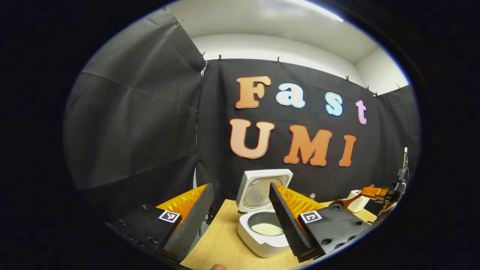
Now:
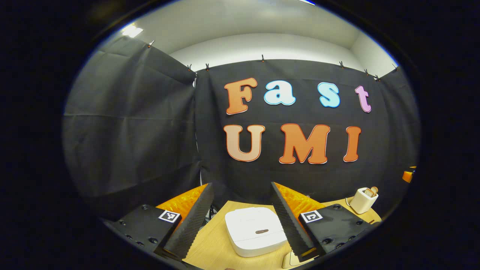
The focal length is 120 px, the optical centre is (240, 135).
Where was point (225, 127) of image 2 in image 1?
[231, 120]
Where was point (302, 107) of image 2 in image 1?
[310, 111]
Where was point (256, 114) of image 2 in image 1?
[266, 112]
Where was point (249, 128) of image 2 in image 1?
[258, 124]
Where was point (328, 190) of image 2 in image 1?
[323, 192]
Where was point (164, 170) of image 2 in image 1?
[161, 160]
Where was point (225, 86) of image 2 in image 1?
[238, 79]
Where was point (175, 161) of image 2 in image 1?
[174, 151]
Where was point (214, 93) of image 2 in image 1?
[223, 85]
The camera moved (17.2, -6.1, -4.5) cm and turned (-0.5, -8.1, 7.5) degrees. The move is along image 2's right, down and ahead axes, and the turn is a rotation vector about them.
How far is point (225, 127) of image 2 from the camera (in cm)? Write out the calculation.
In image 1: (231, 120)
Lens distortion: small
Corrected for the turn = (231, 120) rotated by (0.5, 8.1, -7.5) degrees = (246, 119)
Parallax in x = 246 - 225 = 21 px
Pixels from centre = 246 - 240 = 6 px
Depth = (focal length · move right - pixels from centre · move ahead) / parallax = (120 · 17.2 - 6 · (-4.5)) / 21 = (2064 - (-27)) / 21 = 2091 / 21 = 99.6 cm
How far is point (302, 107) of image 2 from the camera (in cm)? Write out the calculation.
In image 1: (310, 111)
Lens distortion: too large to triangulate
Estimated depth ≈ 76.4 cm
